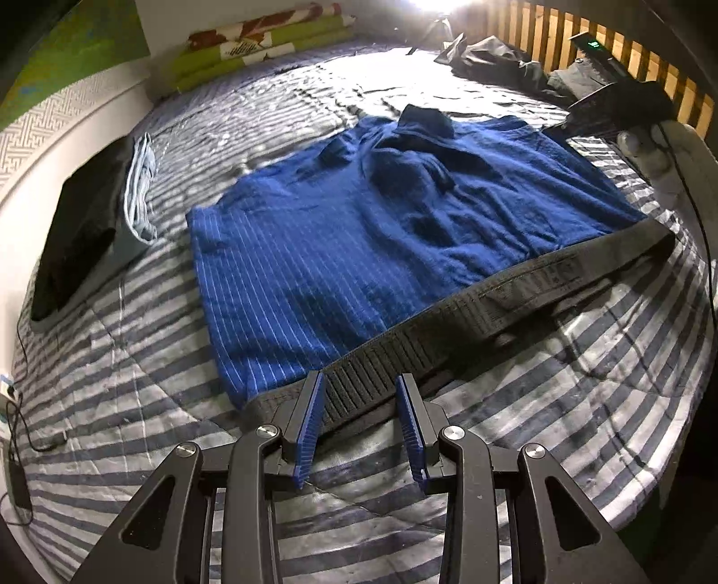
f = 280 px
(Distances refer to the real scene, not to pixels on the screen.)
Question: How far apart, point to point, are the point at (x=340, y=534) and the point at (x=303, y=72)?
Answer: About 0.753 metres, straight-line.

Question: Which one is closer to the lens, the point at (x=303, y=72) or the point at (x=250, y=272), in this image?
Answer: The point at (x=250, y=272) is nearer.

Question: which one closer to camera, the point at (x=314, y=419) or the point at (x=230, y=402)?
Answer: Should be the point at (x=314, y=419).

Question: the depth at the point at (x=401, y=157)?
Answer: About 0.189 metres.

Question: Which has the larger depth value, the point at (x=340, y=534) or the point at (x=316, y=99)?
Answer: The point at (x=316, y=99) is the farther one.

